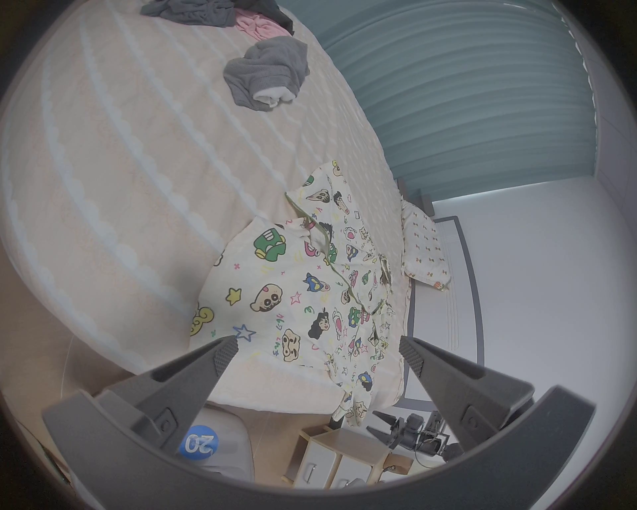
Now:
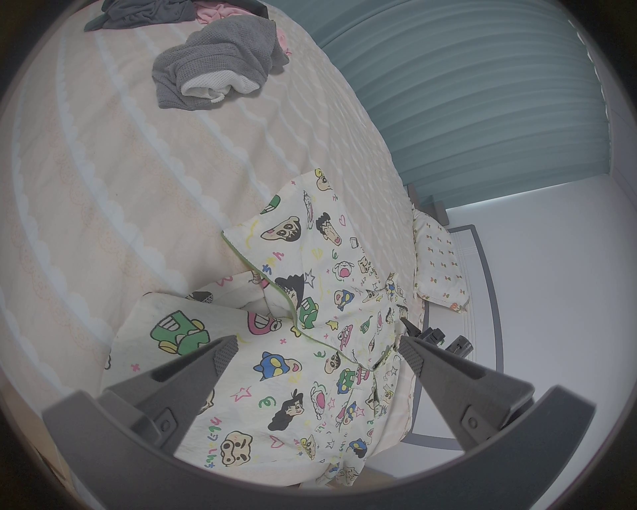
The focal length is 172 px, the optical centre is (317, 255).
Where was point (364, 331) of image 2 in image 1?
[365, 282]
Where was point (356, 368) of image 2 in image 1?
[360, 309]
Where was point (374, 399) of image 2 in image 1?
[375, 338]
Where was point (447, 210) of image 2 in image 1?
[433, 203]
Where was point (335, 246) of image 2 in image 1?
[345, 214]
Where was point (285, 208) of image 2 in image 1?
[317, 184]
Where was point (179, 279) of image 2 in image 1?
[264, 216]
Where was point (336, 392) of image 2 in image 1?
[347, 324]
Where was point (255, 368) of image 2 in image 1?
[303, 281]
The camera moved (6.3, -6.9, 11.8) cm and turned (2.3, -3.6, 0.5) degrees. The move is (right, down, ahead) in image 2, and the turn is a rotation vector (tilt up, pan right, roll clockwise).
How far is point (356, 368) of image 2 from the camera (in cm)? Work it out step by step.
In image 1: (360, 309)
Lens distortion: too large to triangulate
Estimated depth ~ 30.4 cm
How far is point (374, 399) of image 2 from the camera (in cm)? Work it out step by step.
In image 1: (375, 338)
Lens distortion: too large to triangulate
Estimated depth ~ 29.7 cm
